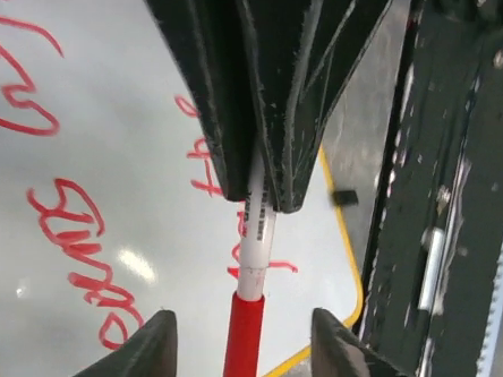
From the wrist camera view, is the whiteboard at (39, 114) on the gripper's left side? yes
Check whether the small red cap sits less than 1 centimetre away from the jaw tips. no
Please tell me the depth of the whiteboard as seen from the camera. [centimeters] 22.8 centimetres
